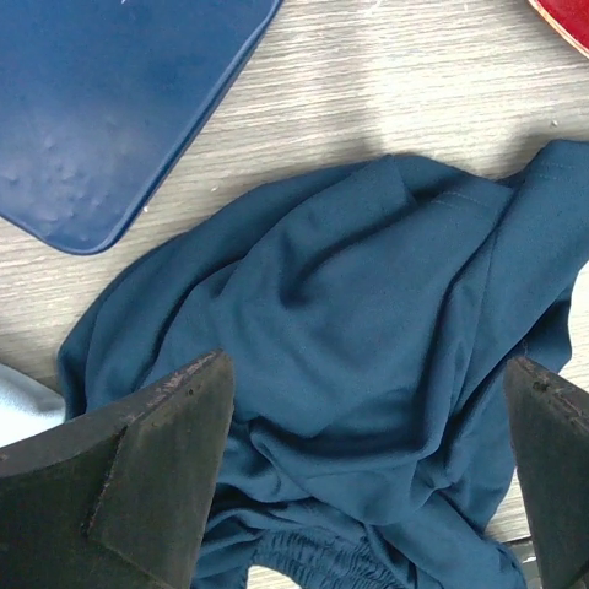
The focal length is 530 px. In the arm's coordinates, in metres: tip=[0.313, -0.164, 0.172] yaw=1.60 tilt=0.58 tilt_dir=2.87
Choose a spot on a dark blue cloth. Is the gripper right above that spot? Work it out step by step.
Dark blue cloth: at (373, 279)
Where the gripper would land: (325, 258)
Error right in the picture ≈ 0.024 m
Error up in the picture ≈ -0.011 m
Picture right, in the arm's axes = (cos(yaw), sin(yaw)) = (cos(1.60), sin(1.60)) = (-0.029, 1.000)
Picture up, in the arm's axes = (-sin(yaw), cos(yaw)) = (-1.000, -0.029)
Move = error right · picture right + error up · picture up = 0.024 · (-0.029, 1.000) + (-0.011) · (-1.000, -0.029) = (0.010, 0.024) m
Target = tip + move = (0.313, -0.164) + (0.010, 0.024) = (0.323, -0.140) m
Distance to move = √(0.010² + 0.024²) = 0.026 m
Lined up (within 0.02 m)? 0.026 ≥ 0.02, so no
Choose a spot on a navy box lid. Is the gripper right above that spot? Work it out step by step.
Navy box lid: at (44, 98)
Where the gripper would land: (325, 258)
Error right in the picture ≈ -0.123 m
Error up in the picture ≈ 0.075 m
Picture right, in the arm's axes = (cos(yaw), sin(yaw)) = (cos(1.60), sin(1.60)) = (-0.029, 1.000)
Picture up, in the arm's axes = (-sin(yaw), cos(yaw)) = (-1.000, -0.029)
Move = error right · picture right + error up · picture up = -0.123 · (-0.029, 1.000) + 0.075 · (-1.000, -0.029) = (-0.071, -0.125) m
Target = tip + move = (0.313, -0.164) + (-0.071, -0.125) = (0.242, -0.289) m
Distance to move = √((-0.071)² + (-0.125)²) = 0.144 m
Lined up (within 0.02 m)? 0.144 ≥ 0.02, so no
